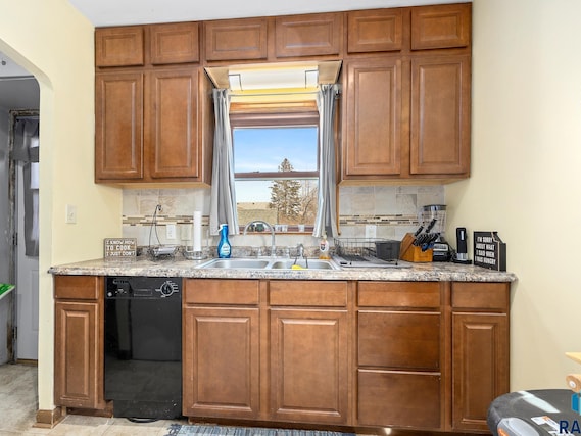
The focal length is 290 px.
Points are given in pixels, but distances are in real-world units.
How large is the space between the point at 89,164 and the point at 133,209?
51cm

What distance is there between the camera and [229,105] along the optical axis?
7.76 ft

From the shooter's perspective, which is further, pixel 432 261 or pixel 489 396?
pixel 432 261

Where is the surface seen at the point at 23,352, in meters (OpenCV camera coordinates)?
(-2.41, 1.22, 2.49)

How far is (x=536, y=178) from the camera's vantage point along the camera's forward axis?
1434mm

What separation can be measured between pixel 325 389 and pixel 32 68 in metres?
2.55

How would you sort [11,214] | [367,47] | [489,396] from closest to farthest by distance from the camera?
1. [489,396]
2. [367,47]
3. [11,214]

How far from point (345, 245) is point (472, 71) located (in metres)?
1.46

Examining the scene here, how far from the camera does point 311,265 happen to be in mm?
2079

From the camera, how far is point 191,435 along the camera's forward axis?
64.2 inches

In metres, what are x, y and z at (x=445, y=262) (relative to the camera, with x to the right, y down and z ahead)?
(1.07, 0.31, 2.04)

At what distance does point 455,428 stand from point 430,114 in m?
1.88

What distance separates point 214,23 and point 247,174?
3.68 feet

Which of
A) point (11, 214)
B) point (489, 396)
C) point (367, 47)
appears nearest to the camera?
point (489, 396)

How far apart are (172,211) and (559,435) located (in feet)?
7.99

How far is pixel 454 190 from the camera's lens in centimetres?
218

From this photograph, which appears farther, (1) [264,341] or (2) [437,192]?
(2) [437,192]

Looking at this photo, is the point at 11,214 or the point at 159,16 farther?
the point at 11,214

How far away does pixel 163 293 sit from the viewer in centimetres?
169

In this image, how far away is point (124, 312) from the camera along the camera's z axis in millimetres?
1698

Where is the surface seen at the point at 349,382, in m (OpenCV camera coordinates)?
(0.33, 0.93, 1.64)

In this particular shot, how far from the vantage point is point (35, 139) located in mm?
2479

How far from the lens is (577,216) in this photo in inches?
48.3
